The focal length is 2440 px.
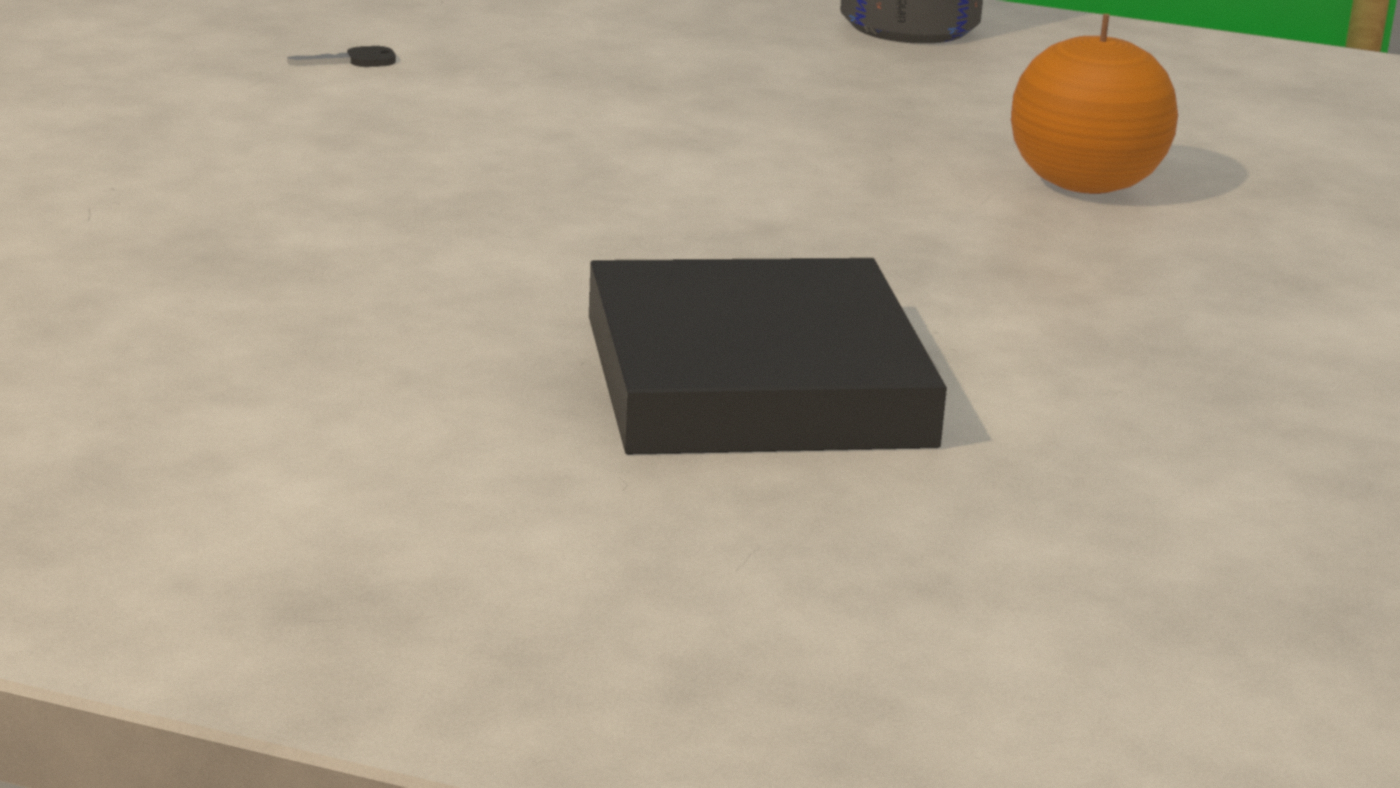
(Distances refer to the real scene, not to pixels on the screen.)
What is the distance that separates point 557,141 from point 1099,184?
8.32 inches

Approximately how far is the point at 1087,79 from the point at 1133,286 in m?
0.094

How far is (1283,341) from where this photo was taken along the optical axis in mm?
812

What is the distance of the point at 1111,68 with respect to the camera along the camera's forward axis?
2.957 feet

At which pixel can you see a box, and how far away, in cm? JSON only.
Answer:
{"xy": [761, 357], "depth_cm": 72.7}

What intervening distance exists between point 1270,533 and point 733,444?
0.509 feet

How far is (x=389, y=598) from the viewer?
629 mm

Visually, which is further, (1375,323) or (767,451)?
(1375,323)

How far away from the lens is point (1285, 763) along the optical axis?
1.901 ft

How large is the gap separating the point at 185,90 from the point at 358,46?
87 mm

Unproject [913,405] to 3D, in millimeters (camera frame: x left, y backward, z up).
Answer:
(-63, -717, -3)

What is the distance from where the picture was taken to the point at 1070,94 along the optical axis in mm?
901

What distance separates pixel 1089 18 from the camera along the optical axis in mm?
1155

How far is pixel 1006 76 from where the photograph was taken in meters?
1.065

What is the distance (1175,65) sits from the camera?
3.585ft

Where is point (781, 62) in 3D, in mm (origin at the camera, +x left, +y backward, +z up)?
(-36, -1067, 145)

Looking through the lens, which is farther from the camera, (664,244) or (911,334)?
(664,244)

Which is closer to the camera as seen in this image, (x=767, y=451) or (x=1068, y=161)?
(x=767, y=451)
